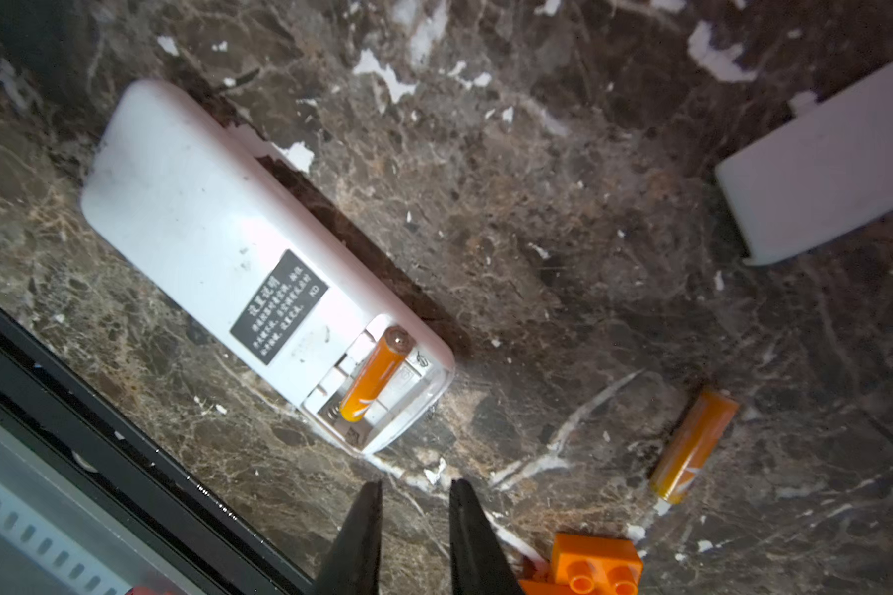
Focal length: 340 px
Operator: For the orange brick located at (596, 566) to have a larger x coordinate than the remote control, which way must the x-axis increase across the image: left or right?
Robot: right
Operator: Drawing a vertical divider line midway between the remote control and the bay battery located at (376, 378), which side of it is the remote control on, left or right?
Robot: left
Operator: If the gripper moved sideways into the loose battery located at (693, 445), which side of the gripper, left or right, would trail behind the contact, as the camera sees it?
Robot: left
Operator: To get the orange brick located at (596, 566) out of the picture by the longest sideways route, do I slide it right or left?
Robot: left
